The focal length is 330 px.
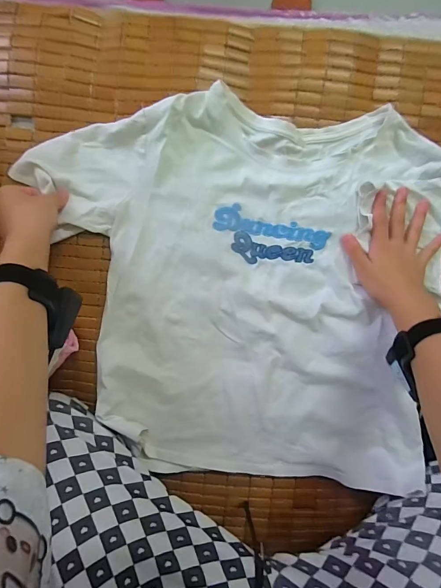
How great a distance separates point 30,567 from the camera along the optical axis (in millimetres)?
189

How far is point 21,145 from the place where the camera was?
1.448 ft

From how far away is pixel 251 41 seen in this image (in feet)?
1.513

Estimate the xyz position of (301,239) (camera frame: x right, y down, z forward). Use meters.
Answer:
(0.109, -0.073, 0.462)

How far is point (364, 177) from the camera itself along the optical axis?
459mm

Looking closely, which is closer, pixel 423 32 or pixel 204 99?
pixel 204 99

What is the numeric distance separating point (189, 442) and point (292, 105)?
499 mm

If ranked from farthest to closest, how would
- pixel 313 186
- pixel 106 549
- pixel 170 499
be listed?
pixel 313 186
pixel 170 499
pixel 106 549

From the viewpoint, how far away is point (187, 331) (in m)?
0.463

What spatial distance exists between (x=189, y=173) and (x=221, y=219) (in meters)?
0.073

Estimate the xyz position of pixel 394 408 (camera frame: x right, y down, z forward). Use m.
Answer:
(0.248, 0.166, 0.475)

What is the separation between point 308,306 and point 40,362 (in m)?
0.331

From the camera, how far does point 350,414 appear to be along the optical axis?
479mm

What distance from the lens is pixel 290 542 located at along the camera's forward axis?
1.614 feet

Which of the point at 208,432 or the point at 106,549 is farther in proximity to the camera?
the point at 208,432

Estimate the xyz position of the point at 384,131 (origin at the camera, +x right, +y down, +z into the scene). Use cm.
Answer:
(21.5, -21.2, 45.2)

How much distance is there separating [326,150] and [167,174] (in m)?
0.219

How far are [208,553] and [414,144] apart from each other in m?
0.576

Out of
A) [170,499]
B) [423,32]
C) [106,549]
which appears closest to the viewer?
[106,549]

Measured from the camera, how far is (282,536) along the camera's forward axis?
0.494 m

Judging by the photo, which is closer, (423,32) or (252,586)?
(252,586)

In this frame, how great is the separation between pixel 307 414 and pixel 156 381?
22.1cm

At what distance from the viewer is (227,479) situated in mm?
482
